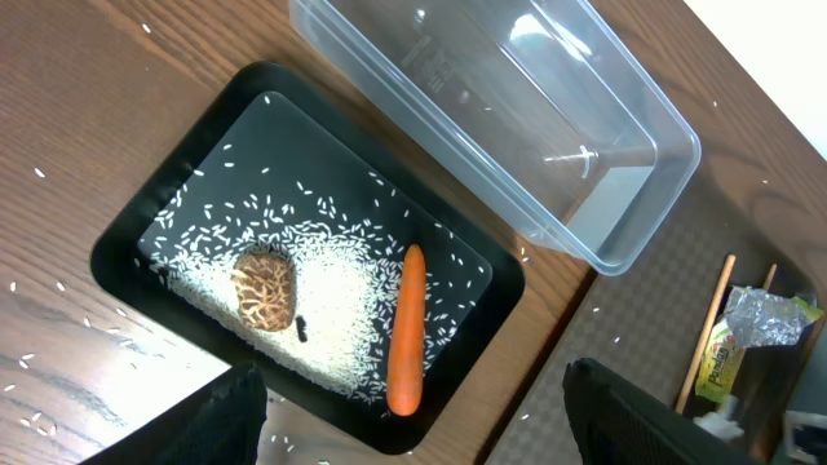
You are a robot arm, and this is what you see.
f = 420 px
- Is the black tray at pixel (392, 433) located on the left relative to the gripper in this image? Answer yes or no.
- yes
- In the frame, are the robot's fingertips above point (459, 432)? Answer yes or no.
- yes
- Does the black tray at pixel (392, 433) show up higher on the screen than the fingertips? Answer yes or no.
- no
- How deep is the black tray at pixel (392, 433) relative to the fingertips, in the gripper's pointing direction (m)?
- approx. 0.171 m
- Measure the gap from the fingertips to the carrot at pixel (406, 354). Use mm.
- approx. 253 mm
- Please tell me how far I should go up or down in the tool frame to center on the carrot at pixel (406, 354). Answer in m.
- down 0.166 m
